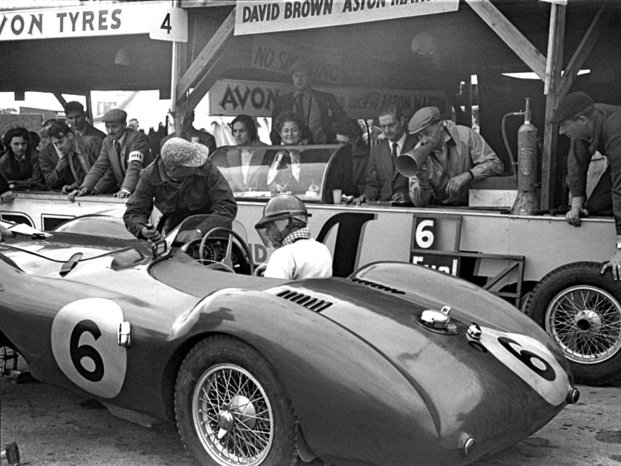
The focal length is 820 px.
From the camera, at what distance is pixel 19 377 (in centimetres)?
518

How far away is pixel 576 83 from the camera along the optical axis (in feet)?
32.6

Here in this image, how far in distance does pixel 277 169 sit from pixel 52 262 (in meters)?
3.50

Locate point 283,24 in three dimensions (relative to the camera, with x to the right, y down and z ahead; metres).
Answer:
(-0.25, -1.95, 7.72)

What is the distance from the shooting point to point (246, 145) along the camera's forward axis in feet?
27.1

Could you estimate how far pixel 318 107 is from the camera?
8843 mm

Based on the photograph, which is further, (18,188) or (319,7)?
(18,188)

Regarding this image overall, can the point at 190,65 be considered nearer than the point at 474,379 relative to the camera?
No

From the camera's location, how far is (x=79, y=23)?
28.2ft

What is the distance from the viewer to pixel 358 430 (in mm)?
3188

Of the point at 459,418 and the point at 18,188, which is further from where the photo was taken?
the point at 18,188

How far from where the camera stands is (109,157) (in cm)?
915

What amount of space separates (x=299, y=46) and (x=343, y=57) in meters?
1.14

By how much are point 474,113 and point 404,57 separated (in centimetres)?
294

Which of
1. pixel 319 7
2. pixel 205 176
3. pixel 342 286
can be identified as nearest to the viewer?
pixel 342 286

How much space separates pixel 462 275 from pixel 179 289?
9.86 ft

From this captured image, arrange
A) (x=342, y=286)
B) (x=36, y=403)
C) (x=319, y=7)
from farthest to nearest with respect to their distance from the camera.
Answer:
(x=319, y=7)
(x=36, y=403)
(x=342, y=286)

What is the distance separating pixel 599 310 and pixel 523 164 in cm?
129

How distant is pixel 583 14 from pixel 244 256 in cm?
432

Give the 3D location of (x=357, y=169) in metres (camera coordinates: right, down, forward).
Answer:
(0.44, -0.61, 7.81)

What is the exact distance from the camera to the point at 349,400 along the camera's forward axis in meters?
3.21

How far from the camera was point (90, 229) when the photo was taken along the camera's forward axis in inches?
233

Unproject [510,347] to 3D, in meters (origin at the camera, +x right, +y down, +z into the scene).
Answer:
(0.93, 0.53, 3.81)
